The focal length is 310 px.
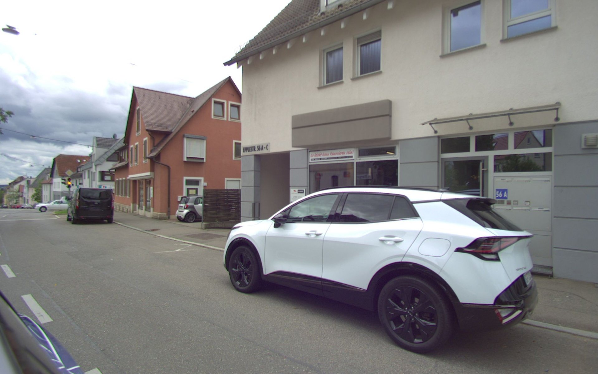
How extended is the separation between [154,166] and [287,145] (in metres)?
14.2

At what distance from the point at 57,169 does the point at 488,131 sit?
3760 inches

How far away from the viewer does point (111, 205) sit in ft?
57.4

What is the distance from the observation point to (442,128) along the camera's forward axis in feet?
22.7

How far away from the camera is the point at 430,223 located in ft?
10.2

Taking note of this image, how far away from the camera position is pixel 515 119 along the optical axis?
19.9ft

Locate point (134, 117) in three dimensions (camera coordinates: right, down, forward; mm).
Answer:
(-12950, -5364, 25120)

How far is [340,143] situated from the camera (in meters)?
8.74

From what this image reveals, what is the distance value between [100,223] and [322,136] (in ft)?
50.3

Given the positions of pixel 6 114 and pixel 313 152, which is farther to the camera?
pixel 6 114

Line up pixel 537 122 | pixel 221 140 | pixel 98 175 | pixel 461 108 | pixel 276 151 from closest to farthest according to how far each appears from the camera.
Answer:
pixel 537 122
pixel 461 108
pixel 276 151
pixel 221 140
pixel 98 175

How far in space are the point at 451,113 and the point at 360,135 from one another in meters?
2.20

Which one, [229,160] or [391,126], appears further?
[229,160]

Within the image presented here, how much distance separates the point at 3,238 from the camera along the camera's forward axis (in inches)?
427

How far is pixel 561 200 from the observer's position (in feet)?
18.4

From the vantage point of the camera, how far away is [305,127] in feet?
30.6

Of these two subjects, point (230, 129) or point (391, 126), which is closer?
point (391, 126)

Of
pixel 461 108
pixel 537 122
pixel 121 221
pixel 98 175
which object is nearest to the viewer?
pixel 537 122

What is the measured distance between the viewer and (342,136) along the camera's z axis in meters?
8.52

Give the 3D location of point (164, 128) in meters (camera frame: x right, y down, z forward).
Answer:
(-8.82, -3.79, 21.17)

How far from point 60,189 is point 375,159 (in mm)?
92799

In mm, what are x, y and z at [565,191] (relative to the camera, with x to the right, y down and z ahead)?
(4853, 93, 5568)

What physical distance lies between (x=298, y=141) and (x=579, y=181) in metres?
6.56
